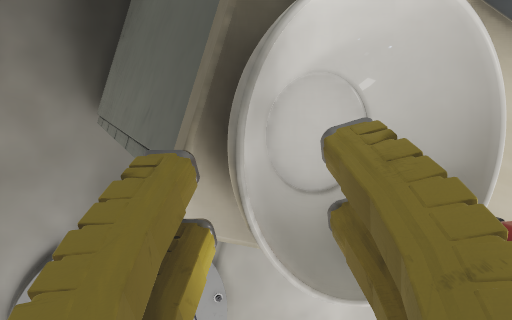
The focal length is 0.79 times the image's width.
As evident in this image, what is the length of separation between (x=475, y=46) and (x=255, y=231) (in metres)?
0.14

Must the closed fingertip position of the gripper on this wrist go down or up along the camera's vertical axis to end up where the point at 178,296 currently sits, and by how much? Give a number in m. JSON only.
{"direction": "down", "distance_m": 0.028}

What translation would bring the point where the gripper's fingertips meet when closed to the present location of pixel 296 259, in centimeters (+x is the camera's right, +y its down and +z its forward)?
(1.6, 3.4, 4.7)

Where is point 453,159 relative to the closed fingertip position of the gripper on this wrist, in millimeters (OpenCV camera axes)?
(107, -13, 82)

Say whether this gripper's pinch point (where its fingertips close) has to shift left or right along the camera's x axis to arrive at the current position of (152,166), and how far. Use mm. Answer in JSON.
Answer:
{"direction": "left", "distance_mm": 37}

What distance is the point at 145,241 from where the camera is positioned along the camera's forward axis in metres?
0.10

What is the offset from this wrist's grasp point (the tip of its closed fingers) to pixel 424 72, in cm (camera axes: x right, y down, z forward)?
(8.9, -6.1, 7.8)

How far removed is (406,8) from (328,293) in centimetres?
13.9

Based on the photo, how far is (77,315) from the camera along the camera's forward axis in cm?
8.1

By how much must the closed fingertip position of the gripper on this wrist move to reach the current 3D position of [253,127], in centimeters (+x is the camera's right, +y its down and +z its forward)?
(-0.5, -2.9, 5.8)

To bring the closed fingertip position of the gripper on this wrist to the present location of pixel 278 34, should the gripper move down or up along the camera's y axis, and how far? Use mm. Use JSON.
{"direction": "up", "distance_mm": 59}

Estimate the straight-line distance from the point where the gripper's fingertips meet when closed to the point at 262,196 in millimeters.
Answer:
59

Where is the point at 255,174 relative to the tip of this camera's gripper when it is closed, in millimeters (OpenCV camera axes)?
(-4, -6, 59)

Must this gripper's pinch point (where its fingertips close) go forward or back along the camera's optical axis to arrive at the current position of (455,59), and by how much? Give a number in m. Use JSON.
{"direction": "forward", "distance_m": 0.065}

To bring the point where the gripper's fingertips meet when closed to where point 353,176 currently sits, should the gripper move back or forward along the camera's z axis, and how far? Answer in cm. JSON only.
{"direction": "back", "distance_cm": 3.5}

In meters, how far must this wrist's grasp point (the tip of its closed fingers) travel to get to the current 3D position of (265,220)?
0.05

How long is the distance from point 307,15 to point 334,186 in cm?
10.3

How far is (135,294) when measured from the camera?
9.3 centimetres

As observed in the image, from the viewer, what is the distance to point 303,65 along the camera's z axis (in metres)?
0.22

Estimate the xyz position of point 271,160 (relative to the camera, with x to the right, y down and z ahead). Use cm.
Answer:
(0.8, 0.0, 22.3)
